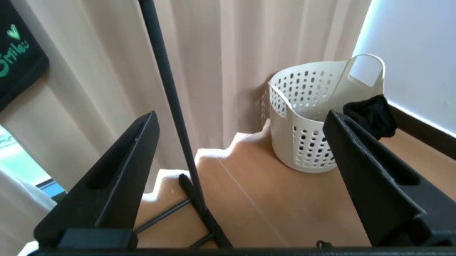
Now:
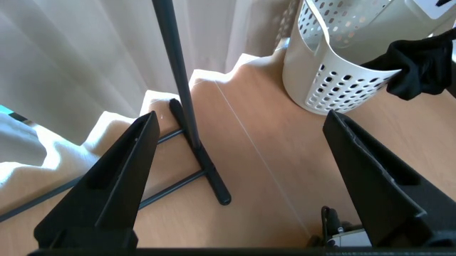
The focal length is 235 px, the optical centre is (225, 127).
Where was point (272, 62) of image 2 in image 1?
[263, 137]
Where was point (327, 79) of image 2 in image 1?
[302, 137]
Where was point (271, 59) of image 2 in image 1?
[262, 134]
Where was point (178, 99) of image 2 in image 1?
[186, 173]
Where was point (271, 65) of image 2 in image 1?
[263, 139]
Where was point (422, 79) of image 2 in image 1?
[373, 126]
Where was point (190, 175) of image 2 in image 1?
[199, 239]
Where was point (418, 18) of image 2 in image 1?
[362, 87]
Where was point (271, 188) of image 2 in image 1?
[277, 245]
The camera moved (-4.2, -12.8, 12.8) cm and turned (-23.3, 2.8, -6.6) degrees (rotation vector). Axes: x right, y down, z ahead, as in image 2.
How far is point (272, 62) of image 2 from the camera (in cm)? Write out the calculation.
Match in image 1: (263, 137)
Lens distortion: small
Without the rotation = (263, 137) rotated by (23.3, -2.8, 6.6) degrees = (258, 42)
Shift in y = 42 - 62 = -20 px
Pixels from centre = 42 - 127 = -85 px
Depth = (focal length · move down - pixels from centre · move ahead) / shift = (235 · (-12.8) - (-85) · 12.8) / (-20) = (-3008 - (-1088)) / (-20) = -1920 / (-20) = 96.0 cm
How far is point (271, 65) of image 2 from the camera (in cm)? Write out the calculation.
Match in image 1: (263, 139)
Lens distortion: small
Without the rotation = (263, 139) rotated by (23.3, -2.8, 6.6) degrees = (257, 44)
Shift in y = 44 - 65 = -21 px
Pixels from centre = 44 - 127 = -83 px
Depth = (focal length · move down - pixels from centre · move ahead) / shift = (235 · (-12.8) - (-83) · 12.8) / (-21) = (-3008 - (-1062.4)) / (-21) = -1945.6 / (-21) = 92.6 cm
